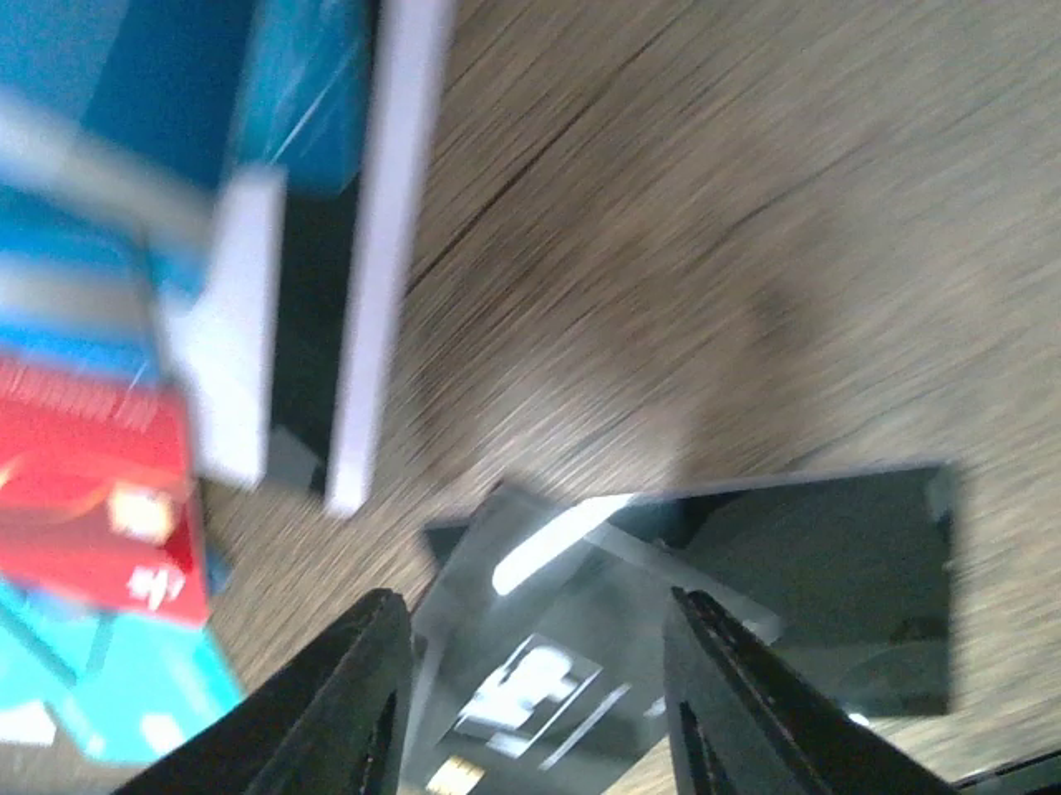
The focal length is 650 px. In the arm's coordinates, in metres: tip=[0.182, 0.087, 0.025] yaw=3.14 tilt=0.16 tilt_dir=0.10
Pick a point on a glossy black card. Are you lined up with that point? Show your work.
Glossy black card: at (539, 616)
Going straight down, the gripper lands at: (553, 556)
Error right in the picture ≈ -0.003 m
Error up in the picture ≈ -0.014 m
Picture right, in the arm's axes = (cos(yaw), sin(yaw)) = (cos(3.14), sin(3.14)) = (-1.000, 0.002)
Picture up, in the arm's axes = (-sin(yaw), cos(yaw)) = (-0.002, -1.000)
Move = error right * picture right + error up * picture up = -0.003 * (-1.000, 0.002) + (-0.014) * (-0.002, -1.000) = (0.003, 0.014) m
Target = tip + move = (0.182, 0.087) + (0.003, 0.014) = (0.185, 0.101) m
Length of the move = sqrt(0.003^2 + 0.014^2) = 0.014 m
Lined up (within 0.02 m)? 0.014 < 0.02, so yes
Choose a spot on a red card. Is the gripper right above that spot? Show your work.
Red card: at (101, 530)
Going straight down, the gripper lands at: (553, 556)
Error right in the picture ≈ -0.086 m
Error up in the picture ≈ -0.002 m
Picture right, in the arm's axes = (cos(yaw), sin(yaw)) = (cos(3.14), sin(3.14)) = (-1.000, 0.002)
Picture up, in the arm's axes = (-sin(yaw), cos(yaw)) = (-0.002, -1.000)
Move = error right * picture right + error up * picture up = -0.086 * (-1.000, 0.002) + (-0.002) * (-0.002, -1.000) = (0.086, 0.002) m
Target = tip + move = (0.182, 0.087) + (0.086, 0.002) = (0.268, 0.089) m
Length of the move = sqrt(0.086^2 + 0.002^2) = 0.086 m
Lined up (within 0.02 m)? 0.086 >= 0.02, so no
